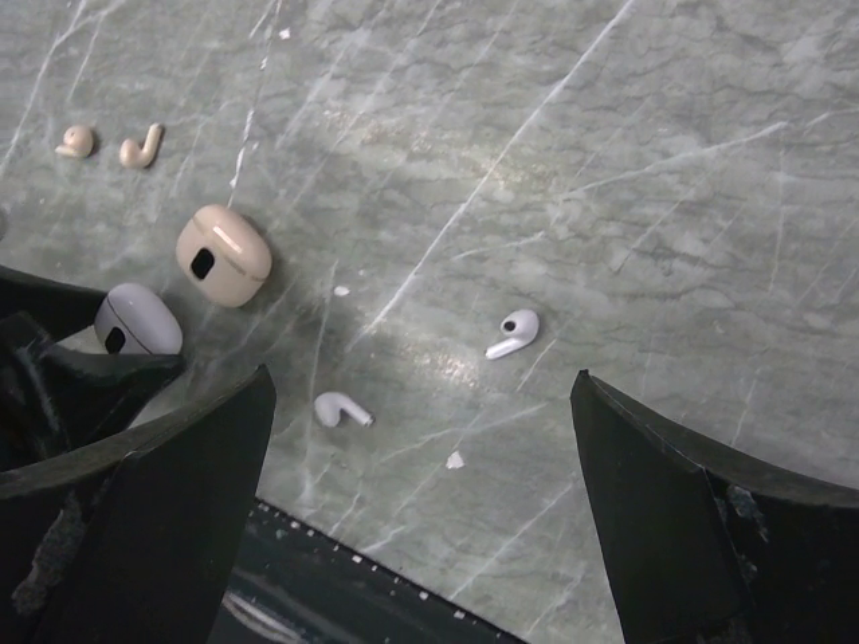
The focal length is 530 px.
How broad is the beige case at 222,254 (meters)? 0.052 m
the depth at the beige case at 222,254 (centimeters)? 27.7 cm
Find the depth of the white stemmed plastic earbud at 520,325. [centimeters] 23.8 cm
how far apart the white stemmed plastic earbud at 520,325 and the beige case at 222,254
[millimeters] 160 mm
